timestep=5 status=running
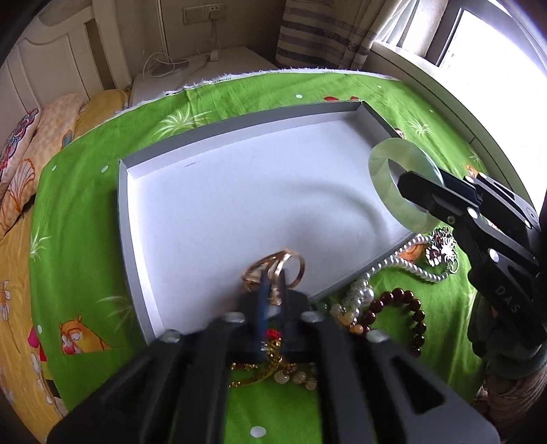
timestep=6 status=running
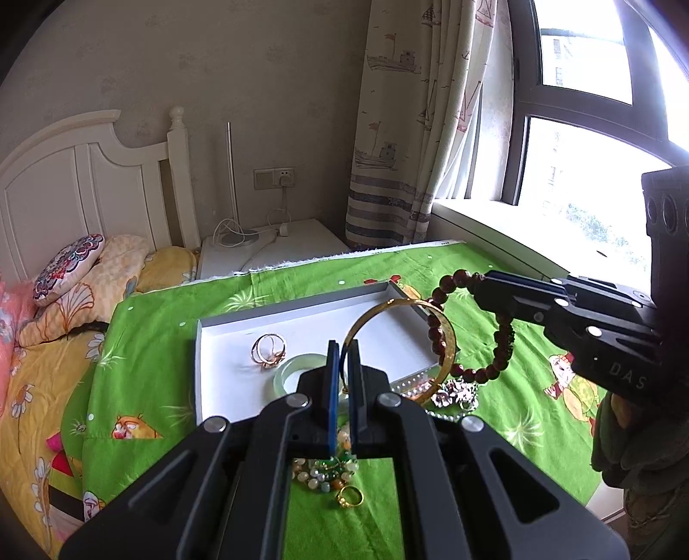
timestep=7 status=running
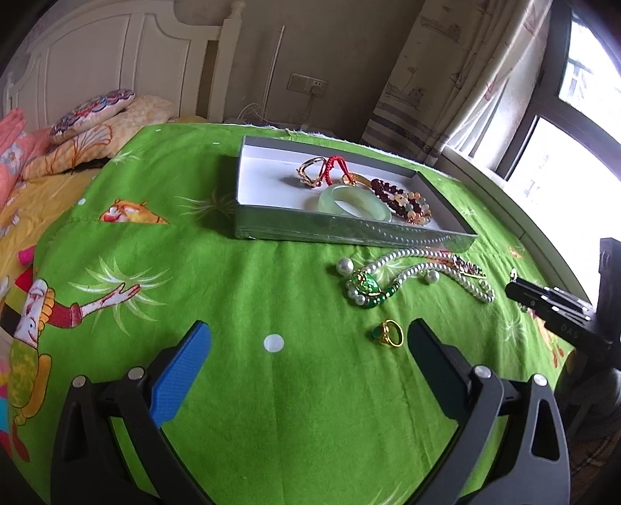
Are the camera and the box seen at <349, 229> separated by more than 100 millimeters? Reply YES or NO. YES.
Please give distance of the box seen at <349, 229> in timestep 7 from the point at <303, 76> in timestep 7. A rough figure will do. Around 1002 millimeters.
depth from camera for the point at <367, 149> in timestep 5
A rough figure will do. Around 220 millimeters.
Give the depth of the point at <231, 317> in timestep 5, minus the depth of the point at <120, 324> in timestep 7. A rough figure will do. -30 millimeters.
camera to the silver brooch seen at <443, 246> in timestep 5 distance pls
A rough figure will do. Around 165 millimeters.
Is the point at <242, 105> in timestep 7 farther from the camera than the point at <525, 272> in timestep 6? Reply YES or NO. YES.
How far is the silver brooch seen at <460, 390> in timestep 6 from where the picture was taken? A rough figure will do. Around 257 millimeters.
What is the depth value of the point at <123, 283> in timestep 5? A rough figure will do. Around 135 millimeters.
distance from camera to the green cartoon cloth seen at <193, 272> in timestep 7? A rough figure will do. Around 153 millimeters.
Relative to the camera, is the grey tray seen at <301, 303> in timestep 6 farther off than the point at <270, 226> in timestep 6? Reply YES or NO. NO.
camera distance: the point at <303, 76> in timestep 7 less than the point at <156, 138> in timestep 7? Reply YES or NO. NO.
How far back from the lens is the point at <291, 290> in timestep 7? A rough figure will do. Around 166 millimeters.
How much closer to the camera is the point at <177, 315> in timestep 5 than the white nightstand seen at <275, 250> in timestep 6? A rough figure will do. 761 millimeters.
